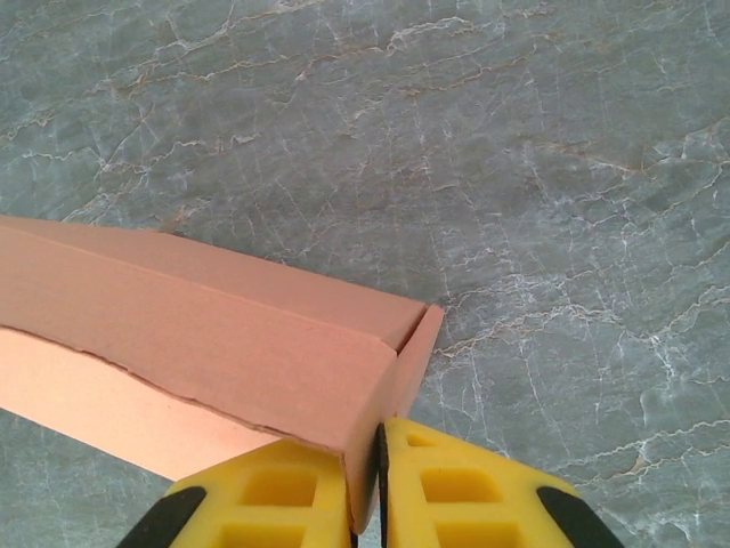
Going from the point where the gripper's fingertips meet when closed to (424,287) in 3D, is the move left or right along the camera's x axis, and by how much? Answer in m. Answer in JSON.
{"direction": "right", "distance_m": 0.025}

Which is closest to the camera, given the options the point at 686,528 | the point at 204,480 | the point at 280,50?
the point at 204,480

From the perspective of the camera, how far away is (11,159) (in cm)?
26.5

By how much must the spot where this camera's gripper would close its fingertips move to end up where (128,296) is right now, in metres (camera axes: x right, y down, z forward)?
(-0.053, -0.030, 0.003)

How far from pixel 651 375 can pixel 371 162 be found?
0.155 m

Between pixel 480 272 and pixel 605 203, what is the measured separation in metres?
0.061

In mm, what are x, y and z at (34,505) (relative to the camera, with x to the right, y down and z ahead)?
(-184, 129, 243)

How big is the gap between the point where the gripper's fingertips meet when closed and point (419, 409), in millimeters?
116

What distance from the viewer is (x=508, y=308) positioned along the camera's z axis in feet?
0.653

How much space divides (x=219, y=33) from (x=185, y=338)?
0.216 metres

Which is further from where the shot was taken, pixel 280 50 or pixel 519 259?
pixel 280 50

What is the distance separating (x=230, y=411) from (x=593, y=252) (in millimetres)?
172

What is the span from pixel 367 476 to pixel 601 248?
157 millimetres

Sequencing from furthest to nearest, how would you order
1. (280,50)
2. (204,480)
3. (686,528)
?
(280,50) > (686,528) > (204,480)

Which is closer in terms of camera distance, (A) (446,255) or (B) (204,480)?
(B) (204,480)

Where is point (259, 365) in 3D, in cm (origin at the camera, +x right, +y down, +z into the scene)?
(-2.0, 1.8, 8.2)

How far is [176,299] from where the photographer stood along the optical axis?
0.313 feet

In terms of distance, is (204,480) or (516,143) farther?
(516,143)

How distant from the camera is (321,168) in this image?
22.3 centimetres

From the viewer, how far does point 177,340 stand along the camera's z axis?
86mm

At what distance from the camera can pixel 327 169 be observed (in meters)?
0.222

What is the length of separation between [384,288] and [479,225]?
0.172ft

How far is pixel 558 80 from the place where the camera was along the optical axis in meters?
0.202

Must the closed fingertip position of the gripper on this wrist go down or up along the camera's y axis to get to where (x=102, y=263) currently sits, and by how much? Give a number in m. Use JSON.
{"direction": "up", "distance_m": 0.037}

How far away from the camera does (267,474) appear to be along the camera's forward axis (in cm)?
7.0

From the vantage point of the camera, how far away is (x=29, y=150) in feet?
0.863

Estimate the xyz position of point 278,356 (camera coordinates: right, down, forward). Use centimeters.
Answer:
(-1.7, 1.6, 8.4)
